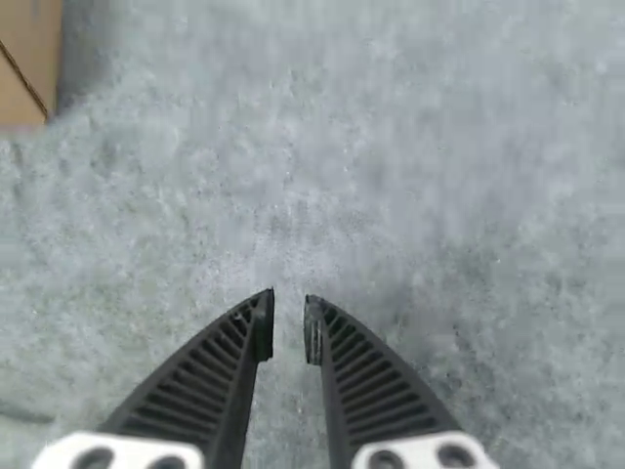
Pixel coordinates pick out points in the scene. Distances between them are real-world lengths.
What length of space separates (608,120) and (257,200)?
0.19 metres

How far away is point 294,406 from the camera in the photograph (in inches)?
6.36

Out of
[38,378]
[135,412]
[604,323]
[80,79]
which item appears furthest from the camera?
[80,79]

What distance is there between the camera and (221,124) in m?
0.21

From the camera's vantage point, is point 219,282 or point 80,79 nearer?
point 219,282

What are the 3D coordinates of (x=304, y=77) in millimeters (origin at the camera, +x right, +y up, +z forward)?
(-9, 81, 225)

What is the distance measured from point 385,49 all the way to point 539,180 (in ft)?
0.34

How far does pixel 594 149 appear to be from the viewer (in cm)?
22.1

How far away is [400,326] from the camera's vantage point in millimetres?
176

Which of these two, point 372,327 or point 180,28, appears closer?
point 372,327

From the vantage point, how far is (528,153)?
8.48 inches

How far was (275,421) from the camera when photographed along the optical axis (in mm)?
159

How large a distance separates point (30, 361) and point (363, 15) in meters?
0.23

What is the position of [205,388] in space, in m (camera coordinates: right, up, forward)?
(-0.024, -0.032, 0.091)

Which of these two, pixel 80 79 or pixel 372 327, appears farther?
pixel 80 79

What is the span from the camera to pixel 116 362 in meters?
0.16

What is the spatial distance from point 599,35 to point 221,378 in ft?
0.94

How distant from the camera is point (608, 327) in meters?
0.18

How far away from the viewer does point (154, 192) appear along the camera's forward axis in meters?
0.19

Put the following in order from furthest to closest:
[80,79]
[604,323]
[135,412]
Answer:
[80,79]
[604,323]
[135,412]

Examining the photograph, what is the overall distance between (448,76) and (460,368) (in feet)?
0.49

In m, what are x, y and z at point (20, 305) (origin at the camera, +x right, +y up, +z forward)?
(-0.116, -0.027, 0.170)

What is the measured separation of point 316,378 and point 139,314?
74 mm
